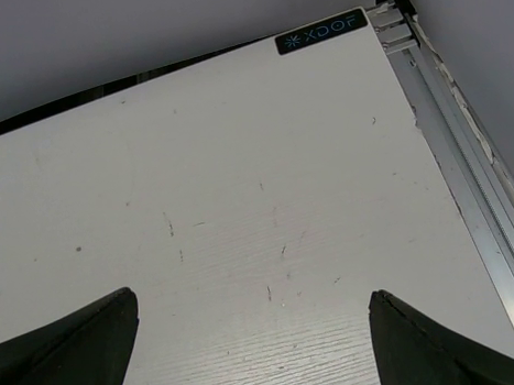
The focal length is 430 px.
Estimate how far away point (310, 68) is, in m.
0.50
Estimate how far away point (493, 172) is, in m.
0.43
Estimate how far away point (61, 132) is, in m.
0.56
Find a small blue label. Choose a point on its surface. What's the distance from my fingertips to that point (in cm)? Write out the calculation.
Where the fingertips would meet: at (252, 299), depth ≈ 14.9 cm
Small blue label: at (352, 20), depth ≈ 51.4 cm
Forward = object depth - fingertip depth = 51.4 - 14.9 = 36.5 cm
Right of the fingertips ≈ 10.4 cm
Down from the fingertips ≈ -29.5 cm
Straight-line distance = √(forward² + right² + down²) = √(36.5² + 10.4² + (-29.5)²) = 48.1 cm
